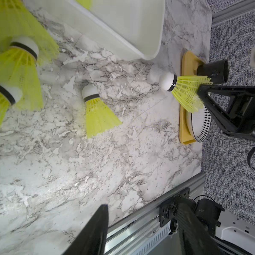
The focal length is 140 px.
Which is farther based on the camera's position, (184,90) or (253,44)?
(253,44)

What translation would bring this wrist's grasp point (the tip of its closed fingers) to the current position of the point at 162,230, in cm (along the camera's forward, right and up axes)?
(35.8, 10.8, -26.5)

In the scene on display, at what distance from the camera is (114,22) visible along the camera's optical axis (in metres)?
0.28

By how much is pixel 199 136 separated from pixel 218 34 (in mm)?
512

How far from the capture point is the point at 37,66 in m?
0.21

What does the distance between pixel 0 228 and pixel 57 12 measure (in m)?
0.27

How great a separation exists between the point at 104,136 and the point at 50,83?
0.12 meters

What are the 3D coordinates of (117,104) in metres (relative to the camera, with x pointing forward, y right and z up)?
(0.303, -0.018, 0.044)

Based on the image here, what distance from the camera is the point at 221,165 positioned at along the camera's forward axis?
0.66 meters

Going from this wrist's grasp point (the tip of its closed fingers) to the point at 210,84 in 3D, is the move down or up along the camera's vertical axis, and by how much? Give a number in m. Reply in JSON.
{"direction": "up", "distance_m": 0.110}

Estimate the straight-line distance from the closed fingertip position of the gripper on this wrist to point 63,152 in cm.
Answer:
18.2

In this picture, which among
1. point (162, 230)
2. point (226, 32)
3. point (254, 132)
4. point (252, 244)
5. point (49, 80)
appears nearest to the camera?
point (254, 132)

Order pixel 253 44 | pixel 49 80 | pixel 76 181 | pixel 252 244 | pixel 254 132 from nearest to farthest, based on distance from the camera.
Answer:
pixel 254 132 < pixel 49 80 < pixel 76 181 < pixel 252 244 < pixel 253 44

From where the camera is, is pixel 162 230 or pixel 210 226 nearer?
pixel 210 226

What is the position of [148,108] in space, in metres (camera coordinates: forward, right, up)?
(0.370, 0.057, 0.047)

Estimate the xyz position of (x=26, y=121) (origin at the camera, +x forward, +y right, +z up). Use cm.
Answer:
(20.4, -13.4, 0.8)

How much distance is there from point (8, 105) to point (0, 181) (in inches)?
3.55

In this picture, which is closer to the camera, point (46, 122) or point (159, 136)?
point (46, 122)

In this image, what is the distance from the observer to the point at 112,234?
0.31m

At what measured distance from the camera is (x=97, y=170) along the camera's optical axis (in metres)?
0.28

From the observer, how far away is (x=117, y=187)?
0.32 meters

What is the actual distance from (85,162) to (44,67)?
154 millimetres

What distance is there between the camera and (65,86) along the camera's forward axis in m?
0.23

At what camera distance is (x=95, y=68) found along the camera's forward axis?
265mm

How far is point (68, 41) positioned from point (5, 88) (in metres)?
0.11

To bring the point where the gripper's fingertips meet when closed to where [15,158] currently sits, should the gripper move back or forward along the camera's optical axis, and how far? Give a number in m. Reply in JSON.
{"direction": "forward", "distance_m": 0.105}

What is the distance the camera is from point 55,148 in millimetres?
229
